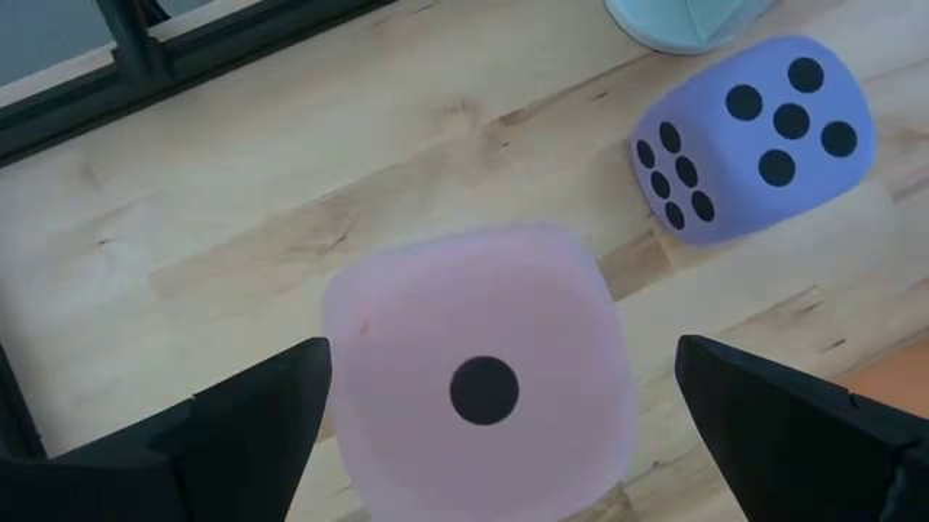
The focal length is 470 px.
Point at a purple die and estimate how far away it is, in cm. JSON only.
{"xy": [756, 138], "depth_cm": 20.8}
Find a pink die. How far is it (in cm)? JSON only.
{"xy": [485, 408], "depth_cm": 11.6}
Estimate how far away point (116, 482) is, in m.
0.05
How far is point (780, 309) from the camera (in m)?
0.29
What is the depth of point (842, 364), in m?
0.28
